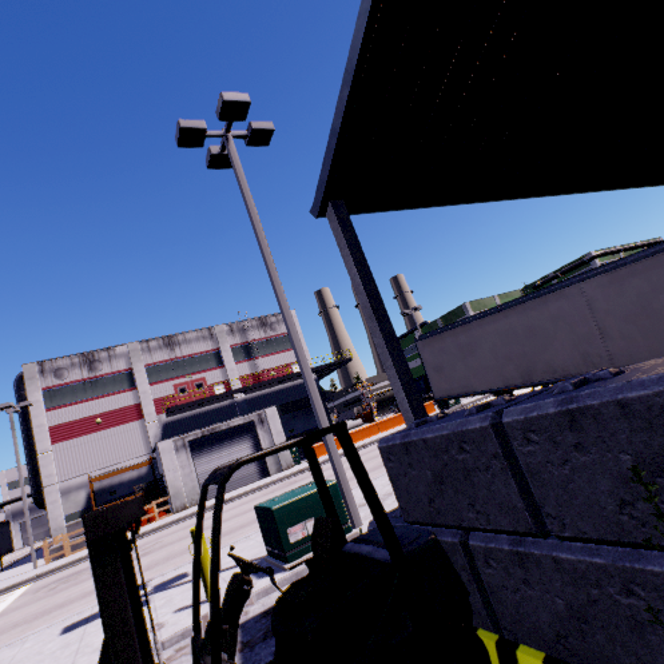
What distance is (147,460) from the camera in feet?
115

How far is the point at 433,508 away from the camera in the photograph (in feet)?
14.4

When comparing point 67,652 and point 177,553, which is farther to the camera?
point 177,553

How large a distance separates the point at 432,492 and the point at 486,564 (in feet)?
2.47

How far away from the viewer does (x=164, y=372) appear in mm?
39515

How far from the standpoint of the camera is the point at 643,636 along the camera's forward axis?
277 centimetres

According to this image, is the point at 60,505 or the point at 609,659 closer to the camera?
the point at 609,659

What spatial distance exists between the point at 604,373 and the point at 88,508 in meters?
39.9

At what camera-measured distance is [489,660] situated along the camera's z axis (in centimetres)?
325

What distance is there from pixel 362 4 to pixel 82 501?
3916cm

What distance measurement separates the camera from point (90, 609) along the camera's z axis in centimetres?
991

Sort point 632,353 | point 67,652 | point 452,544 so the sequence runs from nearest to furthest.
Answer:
point 452,544 < point 67,652 < point 632,353

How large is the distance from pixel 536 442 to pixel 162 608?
7.91 metres

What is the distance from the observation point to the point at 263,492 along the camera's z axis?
25310 millimetres

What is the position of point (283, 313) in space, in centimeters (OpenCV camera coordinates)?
(-111, -43, 962)

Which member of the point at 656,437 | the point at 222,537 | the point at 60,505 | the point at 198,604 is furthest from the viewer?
the point at 60,505

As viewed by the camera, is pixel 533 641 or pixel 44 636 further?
pixel 44 636

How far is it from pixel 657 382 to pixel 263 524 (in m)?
7.65

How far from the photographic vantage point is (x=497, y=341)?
14740mm

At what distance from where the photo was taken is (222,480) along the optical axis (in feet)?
9.87

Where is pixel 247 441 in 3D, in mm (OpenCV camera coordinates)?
(-6519, 8344, 32849)

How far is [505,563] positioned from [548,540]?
0.53m

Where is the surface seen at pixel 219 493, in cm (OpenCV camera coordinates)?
(-78, 111, 297)
